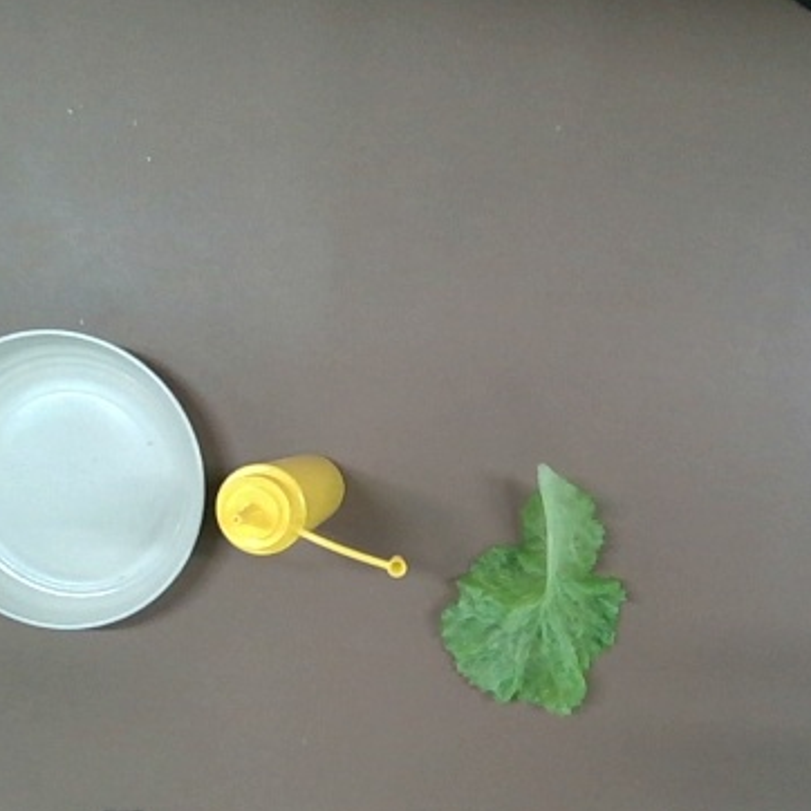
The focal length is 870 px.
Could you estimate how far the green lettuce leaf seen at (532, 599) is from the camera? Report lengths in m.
0.577m
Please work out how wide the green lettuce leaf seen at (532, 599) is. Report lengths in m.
0.109m
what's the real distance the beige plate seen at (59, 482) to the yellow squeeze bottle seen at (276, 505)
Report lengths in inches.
9.1in
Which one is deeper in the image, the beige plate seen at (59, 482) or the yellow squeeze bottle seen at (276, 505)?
the beige plate
